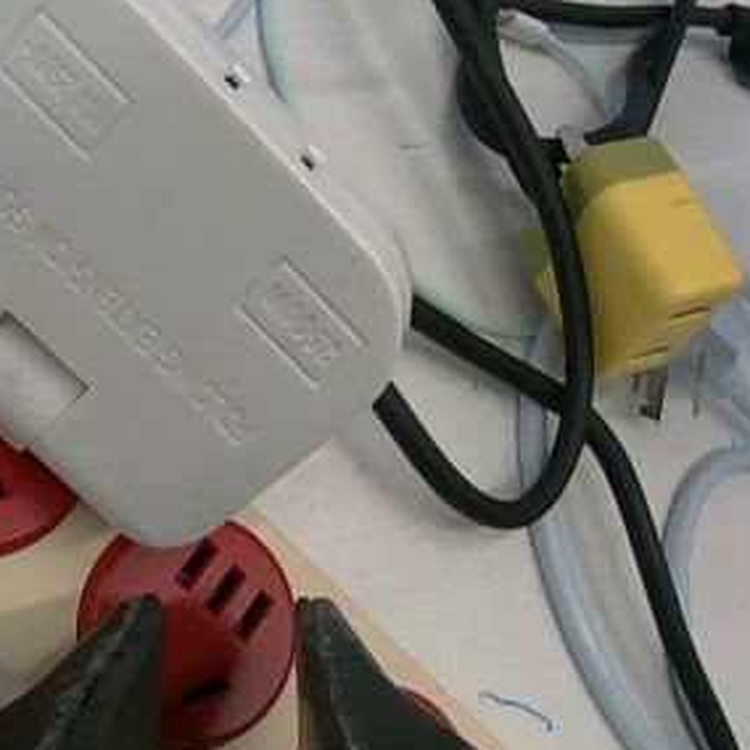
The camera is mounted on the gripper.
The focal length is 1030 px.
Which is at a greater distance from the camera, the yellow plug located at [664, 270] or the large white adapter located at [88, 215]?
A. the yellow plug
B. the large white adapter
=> A.
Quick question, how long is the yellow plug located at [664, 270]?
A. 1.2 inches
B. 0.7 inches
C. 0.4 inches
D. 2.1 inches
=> D.
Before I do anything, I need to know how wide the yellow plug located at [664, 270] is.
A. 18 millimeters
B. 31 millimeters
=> B.
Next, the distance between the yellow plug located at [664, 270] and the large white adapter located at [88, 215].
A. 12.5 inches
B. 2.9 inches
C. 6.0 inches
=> C.
